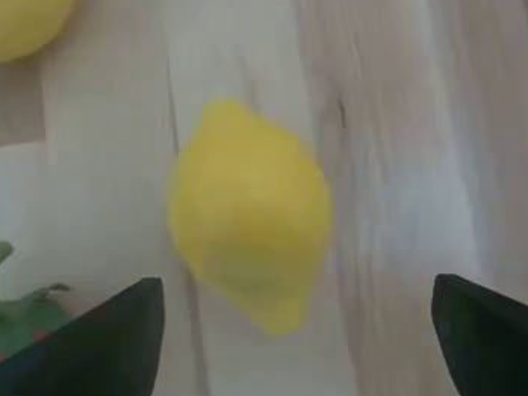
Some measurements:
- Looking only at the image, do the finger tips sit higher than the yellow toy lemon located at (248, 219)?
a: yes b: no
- b
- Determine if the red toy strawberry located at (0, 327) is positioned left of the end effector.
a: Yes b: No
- a
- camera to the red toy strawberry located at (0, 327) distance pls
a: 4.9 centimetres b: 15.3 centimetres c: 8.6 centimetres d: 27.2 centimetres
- b
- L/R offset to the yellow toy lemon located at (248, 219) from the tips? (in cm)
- Left 1.2 centimetres
